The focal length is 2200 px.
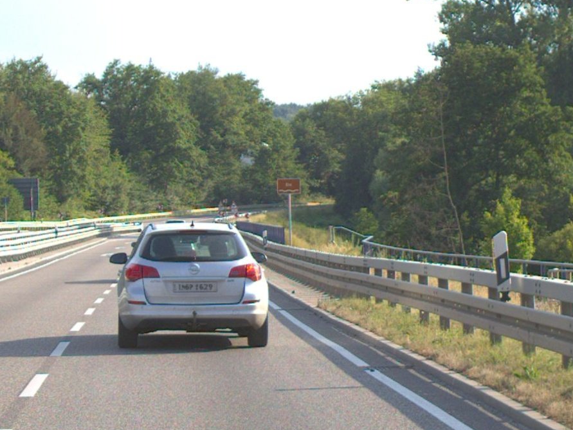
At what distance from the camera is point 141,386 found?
22709 mm

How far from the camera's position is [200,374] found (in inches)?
970

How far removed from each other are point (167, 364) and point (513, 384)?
725 cm

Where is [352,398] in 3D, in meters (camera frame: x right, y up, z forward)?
(0.63, -1.74, 21.12)

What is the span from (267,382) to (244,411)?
409 cm

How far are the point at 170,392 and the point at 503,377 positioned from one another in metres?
3.25

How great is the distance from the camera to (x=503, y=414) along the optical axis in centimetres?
1794

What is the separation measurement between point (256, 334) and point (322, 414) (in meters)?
5.59

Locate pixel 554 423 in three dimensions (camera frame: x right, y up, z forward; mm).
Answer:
(1997, -1543, 16510)

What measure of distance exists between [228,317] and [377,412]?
549 cm

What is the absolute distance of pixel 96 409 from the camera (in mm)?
19500

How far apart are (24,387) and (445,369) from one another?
14.5 ft

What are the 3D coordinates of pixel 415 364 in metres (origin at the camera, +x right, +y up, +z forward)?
(1.47, -1.69, 25.17)

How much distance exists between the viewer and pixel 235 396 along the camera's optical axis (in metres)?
21.3

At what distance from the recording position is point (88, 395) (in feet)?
70.0

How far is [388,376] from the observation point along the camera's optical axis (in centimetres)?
2411

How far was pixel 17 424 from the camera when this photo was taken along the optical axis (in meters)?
17.8

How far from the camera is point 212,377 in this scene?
2394 centimetres
